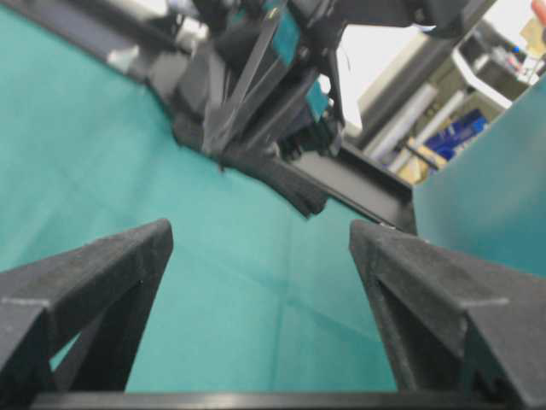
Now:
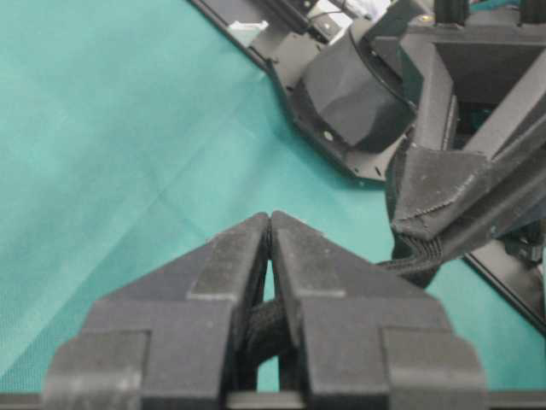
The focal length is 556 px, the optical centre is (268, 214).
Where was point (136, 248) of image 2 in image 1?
[63, 224]
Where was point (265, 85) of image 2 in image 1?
[148, 98]
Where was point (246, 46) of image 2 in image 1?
[126, 70]
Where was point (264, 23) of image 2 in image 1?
[137, 48]
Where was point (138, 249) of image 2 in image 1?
[65, 225]
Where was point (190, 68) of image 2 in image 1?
[82, 93]
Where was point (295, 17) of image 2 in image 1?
[165, 43]
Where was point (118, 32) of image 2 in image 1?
[16, 75]
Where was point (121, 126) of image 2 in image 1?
[34, 143]
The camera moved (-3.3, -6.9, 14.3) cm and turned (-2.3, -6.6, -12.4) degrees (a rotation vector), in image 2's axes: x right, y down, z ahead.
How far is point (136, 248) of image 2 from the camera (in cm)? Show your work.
Same point in image 1: (63, 224)
Lens distortion: small
Corrected for the turn = (63, 224) rotated by (2.3, 6.6, 12.4) degrees = (137, 166)
Parallax in y = 166 - 248 = -82 px
Pixels from centre = 166 - 214 = -48 px
Depth = (focal length × move down - pixels from centre × move ahead) / parallax = (556 × (-6.9) - (-48) × 14.3) / (-82) = (-3836.4 - (-686.4)) / (-82) = -3150 / (-82) = 38.4 cm
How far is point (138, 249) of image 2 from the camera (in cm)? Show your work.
Same point in image 1: (65, 225)
Lens distortion: small
Corrected for the turn = (65, 225) rotated by (2.3, 6.6, 12.4) degrees = (139, 167)
Parallax in y = 167 - 249 = -82 px
Pixels from centre = 167 - 214 = -47 px
Depth = (focal length × move down - pixels from centre × move ahead) / parallax = (556 × (-6.9) - (-47) × 14.3) / (-82) = (-3836.4 - (-672.1)) / (-82) = -3164.3 / (-82) = 38.6 cm
